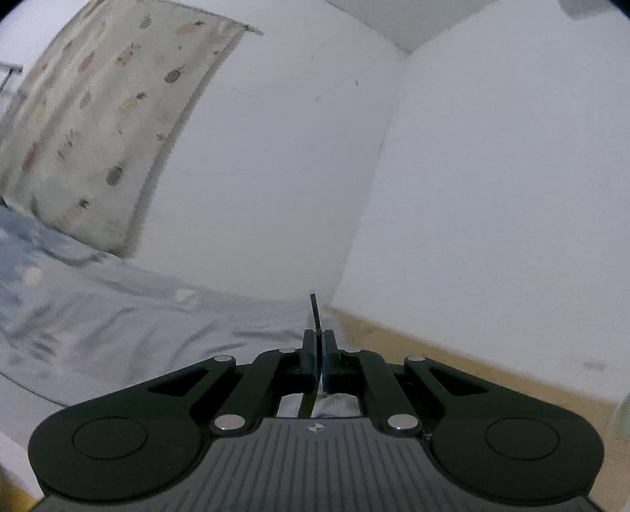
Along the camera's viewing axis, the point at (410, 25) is 1.462 metres out.
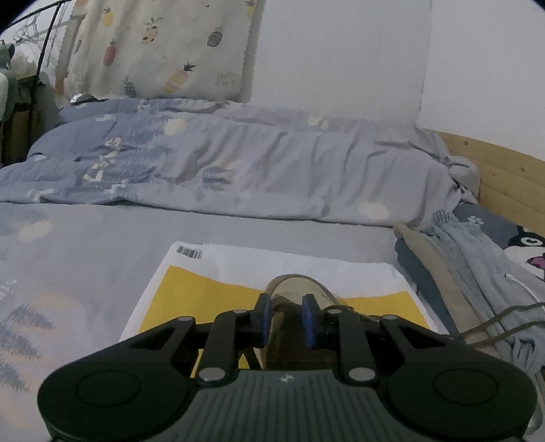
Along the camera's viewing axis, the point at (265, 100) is 1.113 metres out.
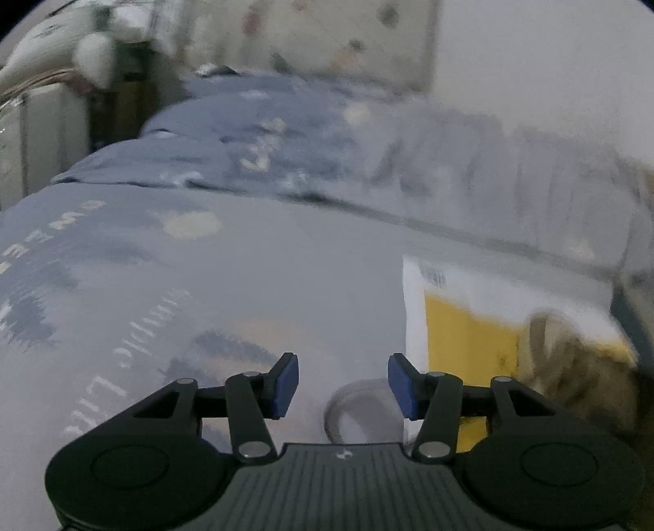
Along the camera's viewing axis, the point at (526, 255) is 0.534 metres out.
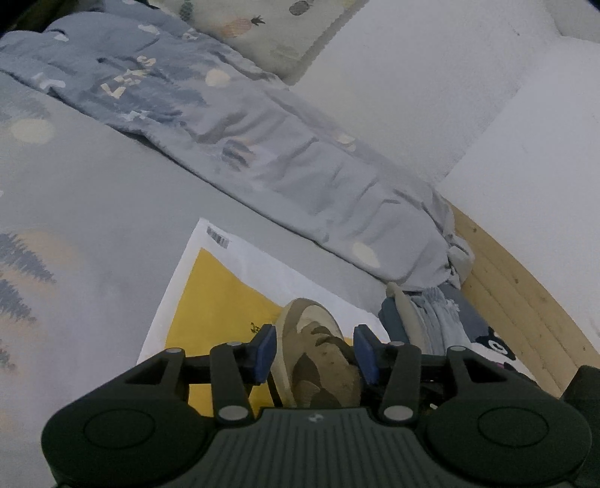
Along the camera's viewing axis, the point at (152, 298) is 0.212 metres out.
